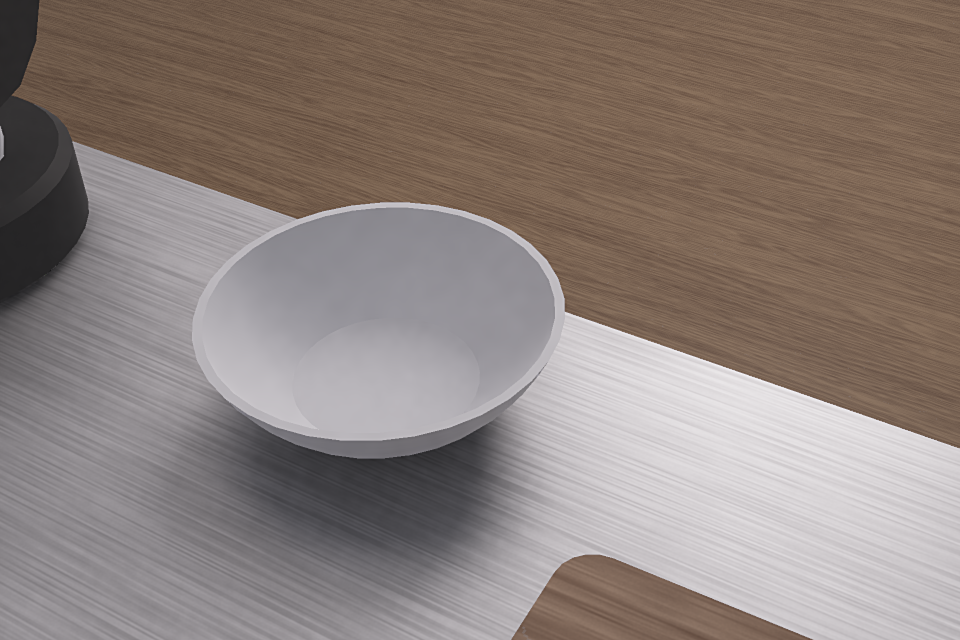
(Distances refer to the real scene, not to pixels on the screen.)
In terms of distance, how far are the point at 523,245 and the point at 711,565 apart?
0.396 ft

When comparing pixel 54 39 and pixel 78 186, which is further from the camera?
pixel 54 39

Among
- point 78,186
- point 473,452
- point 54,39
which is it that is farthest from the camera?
point 54,39

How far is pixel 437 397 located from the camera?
0.395 m

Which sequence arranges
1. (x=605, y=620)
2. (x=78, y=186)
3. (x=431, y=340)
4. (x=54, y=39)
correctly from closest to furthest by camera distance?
(x=605, y=620) → (x=431, y=340) → (x=78, y=186) → (x=54, y=39)

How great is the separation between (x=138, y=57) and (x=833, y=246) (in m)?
1.154

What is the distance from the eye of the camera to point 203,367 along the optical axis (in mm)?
365

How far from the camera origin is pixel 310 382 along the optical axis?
401 mm

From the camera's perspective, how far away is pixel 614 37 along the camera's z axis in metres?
2.063

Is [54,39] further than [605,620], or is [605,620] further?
[54,39]

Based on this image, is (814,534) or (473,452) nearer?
(814,534)

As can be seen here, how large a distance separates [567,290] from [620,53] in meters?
0.620

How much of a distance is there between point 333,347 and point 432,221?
5.4 cm

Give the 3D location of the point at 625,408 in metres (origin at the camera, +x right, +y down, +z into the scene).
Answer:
(0.046, 0.028, 0.394)

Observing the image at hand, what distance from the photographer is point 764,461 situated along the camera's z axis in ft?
1.232

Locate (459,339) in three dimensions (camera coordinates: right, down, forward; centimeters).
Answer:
(-0.7, 0.6, 41.6)

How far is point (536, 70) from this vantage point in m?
1.985

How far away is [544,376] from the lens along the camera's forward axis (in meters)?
0.407

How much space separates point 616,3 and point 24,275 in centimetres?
184.0

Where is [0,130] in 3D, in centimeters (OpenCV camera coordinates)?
(-17.5, -6.9, 45.8)

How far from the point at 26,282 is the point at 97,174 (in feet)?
0.255

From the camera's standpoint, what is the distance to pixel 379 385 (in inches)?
15.73

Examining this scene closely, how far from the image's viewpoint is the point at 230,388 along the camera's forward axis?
1.207 feet
